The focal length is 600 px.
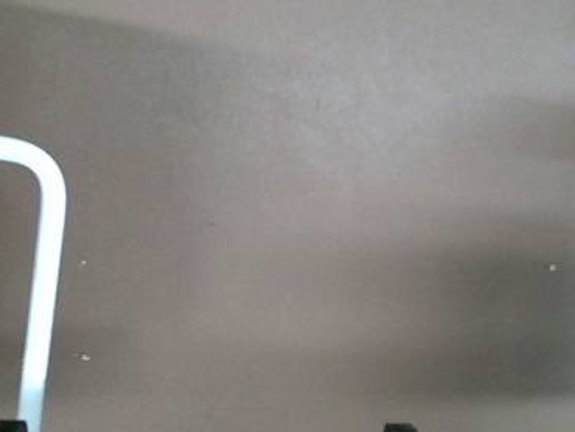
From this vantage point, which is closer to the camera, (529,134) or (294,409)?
(294,409)

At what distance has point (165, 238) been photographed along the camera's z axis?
345 millimetres

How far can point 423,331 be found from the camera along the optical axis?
15.98 inches

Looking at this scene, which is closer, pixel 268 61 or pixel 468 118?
pixel 268 61

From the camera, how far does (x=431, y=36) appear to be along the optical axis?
0.386 metres

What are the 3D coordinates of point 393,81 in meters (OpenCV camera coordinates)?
(0.065, -0.083, 0.381)

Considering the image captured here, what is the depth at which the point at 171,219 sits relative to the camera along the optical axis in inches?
13.58

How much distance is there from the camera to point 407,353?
0.404m

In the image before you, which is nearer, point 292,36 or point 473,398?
point 292,36

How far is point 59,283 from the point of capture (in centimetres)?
32.8

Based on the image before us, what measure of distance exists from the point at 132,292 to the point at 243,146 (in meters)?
0.106

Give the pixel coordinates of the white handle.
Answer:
[38,316]

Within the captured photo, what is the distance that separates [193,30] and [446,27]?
161mm

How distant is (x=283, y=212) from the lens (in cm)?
36.6

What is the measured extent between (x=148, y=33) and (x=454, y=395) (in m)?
0.308

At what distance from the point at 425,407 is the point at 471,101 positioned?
206mm

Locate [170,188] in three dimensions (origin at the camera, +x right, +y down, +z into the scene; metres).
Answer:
(-0.068, -0.016, 0.343)

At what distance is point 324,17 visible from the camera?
363 millimetres
